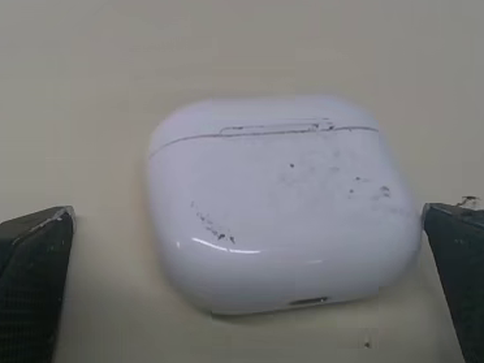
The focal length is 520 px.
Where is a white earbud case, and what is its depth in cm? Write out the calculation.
Location: (279, 202)
Edges: (152, 218), (405, 184)
Size in the image = √((405 − 152)² + (218 − 184)²) = 255 px
Physical size ≈ 4.8 cm
Depth = focal length × physical size / size in the image = 520 × 4.8 / 255 = 9.8 cm
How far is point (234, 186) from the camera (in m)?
0.092
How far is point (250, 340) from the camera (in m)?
0.096
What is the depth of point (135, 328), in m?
0.094
